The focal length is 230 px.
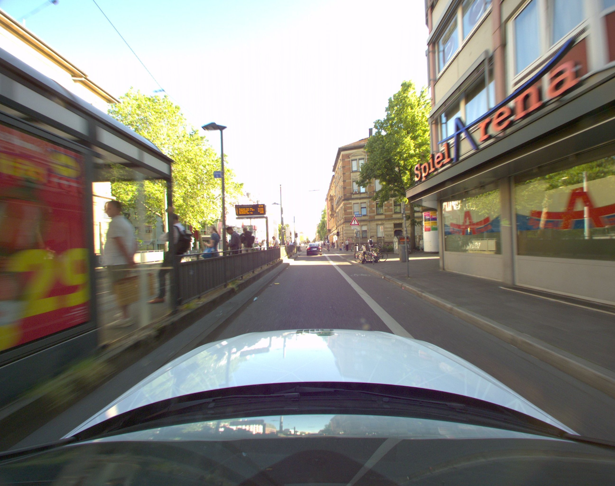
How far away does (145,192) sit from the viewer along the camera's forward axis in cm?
326

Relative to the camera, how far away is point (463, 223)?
836 centimetres

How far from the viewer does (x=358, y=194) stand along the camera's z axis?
3816cm

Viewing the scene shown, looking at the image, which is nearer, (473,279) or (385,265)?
(473,279)

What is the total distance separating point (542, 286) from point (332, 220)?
55339 mm

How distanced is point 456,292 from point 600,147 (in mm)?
3883

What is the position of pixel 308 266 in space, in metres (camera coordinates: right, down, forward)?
(-0.20, 1.61, 15.25)

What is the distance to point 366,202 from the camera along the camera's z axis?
124 ft

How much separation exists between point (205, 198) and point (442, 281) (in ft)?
115

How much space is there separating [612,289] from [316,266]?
1173cm

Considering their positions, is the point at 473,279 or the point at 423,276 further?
the point at 423,276

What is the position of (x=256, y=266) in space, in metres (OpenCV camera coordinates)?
(-2.25, 0.98, 9.32)

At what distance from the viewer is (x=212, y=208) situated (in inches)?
1484

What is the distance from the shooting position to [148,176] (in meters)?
3.96

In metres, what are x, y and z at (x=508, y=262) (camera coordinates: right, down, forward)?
(5.45, 0.58, 6.36)

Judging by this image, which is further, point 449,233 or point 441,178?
point 449,233

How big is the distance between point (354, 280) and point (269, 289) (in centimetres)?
336

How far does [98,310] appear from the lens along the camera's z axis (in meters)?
2.45

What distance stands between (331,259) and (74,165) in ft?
61.3

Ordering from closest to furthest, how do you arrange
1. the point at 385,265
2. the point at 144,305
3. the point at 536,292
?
the point at 144,305 → the point at 536,292 → the point at 385,265

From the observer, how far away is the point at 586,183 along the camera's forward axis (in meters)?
4.57

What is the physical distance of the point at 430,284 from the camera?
714cm

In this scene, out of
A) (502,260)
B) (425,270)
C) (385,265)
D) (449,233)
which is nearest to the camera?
(502,260)
